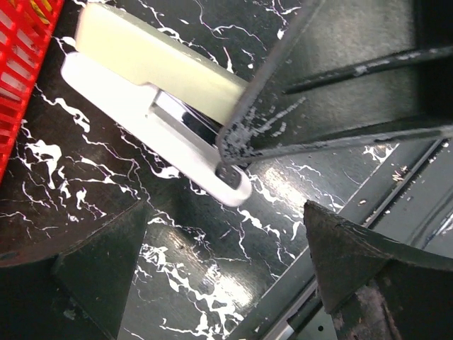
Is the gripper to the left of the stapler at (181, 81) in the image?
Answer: No.
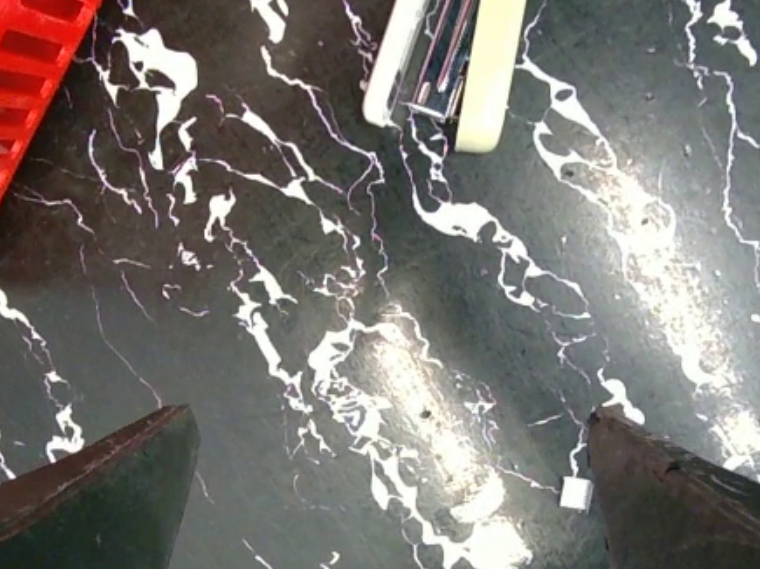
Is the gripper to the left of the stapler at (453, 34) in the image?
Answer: Yes.
